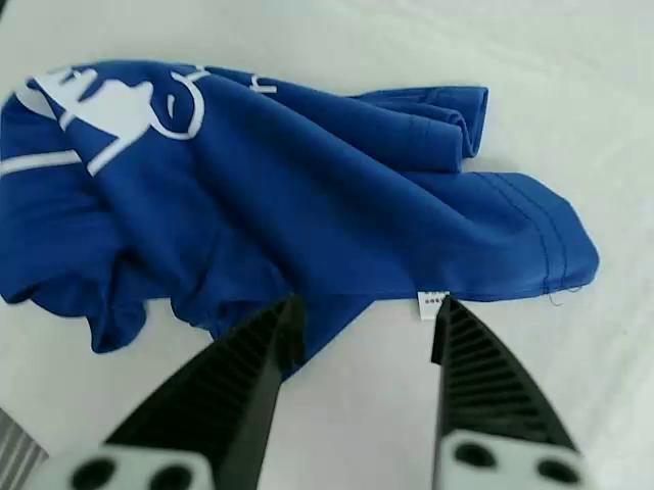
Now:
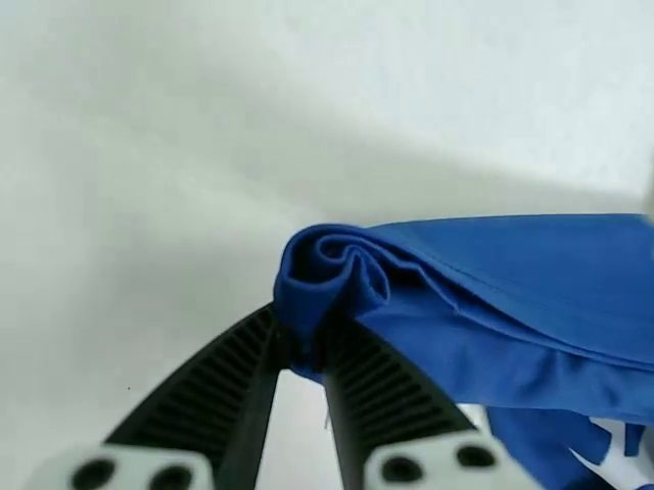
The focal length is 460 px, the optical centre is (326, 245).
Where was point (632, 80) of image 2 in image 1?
out of view
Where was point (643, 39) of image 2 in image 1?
out of view
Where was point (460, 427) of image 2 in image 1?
on the gripper
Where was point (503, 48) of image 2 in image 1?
out of view
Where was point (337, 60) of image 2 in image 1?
out of view
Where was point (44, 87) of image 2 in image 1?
out of view
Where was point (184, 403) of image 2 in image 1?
on the gripper
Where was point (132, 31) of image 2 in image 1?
out of view
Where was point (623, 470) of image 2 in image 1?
out of view
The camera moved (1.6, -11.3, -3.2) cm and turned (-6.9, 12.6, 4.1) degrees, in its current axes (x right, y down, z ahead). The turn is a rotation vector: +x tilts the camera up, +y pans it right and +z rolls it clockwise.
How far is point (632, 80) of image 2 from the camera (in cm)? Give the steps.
Match in image 1: out of view, so can't triangulate
Estimated depth ~ 22.0 cm
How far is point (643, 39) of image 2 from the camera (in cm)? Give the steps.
Match in image 1: out of view, so can't triangulate
Estimated depth ~ 22.0 cm
